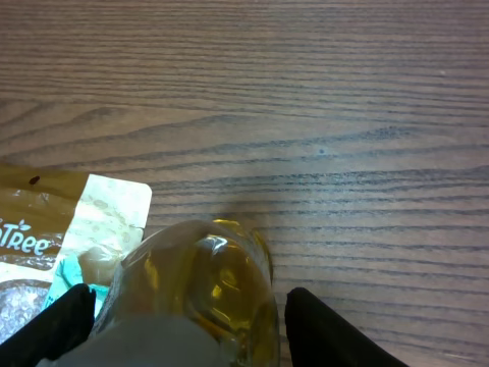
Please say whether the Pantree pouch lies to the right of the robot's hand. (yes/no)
No
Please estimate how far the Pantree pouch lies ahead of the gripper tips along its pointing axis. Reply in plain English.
Looks like 4.0 in.
